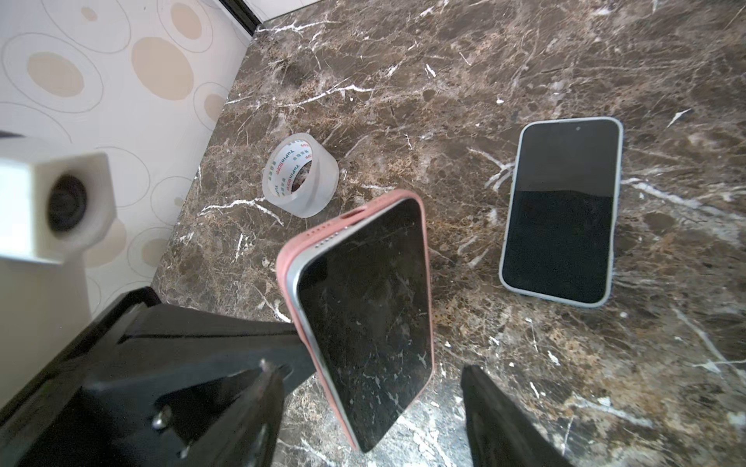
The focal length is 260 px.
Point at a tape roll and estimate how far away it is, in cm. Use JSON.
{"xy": [299, 151], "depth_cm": 37.0}
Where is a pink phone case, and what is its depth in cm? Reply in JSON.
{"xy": [301, 242], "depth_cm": 9.9}
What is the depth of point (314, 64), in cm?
46.0
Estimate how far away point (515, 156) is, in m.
0.26
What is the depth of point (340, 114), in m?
0.39
